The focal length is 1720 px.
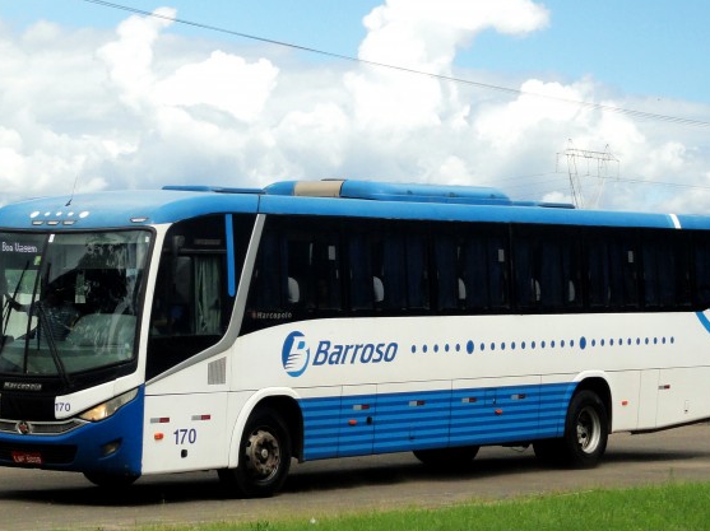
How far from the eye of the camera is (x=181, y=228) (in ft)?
57.2

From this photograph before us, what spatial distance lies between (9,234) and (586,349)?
854 centimetres

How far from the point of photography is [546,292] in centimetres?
2243

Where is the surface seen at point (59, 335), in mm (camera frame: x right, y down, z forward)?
(-2928, 694, 17017)

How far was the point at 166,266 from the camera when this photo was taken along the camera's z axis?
56.5 ft

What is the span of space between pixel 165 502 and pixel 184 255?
2.58 m

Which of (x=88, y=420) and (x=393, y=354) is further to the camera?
(x=393, y=354)

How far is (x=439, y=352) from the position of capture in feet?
67.7

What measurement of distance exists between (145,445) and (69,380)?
983 millimetres

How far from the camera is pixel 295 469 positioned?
22683 millimetres

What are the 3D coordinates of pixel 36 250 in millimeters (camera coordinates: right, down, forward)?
(-3245, -156, 17503)

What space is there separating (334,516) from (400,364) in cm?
499

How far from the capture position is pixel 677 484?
62.3 ft

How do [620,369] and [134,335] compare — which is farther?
[620,369]

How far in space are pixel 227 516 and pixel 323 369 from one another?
10.9 feet

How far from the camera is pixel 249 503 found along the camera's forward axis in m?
17.5

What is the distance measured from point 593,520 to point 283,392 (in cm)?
474

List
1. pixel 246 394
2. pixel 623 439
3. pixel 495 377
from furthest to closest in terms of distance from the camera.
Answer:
pixel 623 439, pixel 495 377, pixel 246 394

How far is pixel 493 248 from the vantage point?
21.7 metres

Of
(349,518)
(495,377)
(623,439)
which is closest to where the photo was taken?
(349,518)

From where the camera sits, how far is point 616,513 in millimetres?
15222

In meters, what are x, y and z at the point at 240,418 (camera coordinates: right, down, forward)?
(-1.20, 1.60, 17.97)

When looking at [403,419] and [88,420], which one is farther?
[403,419]
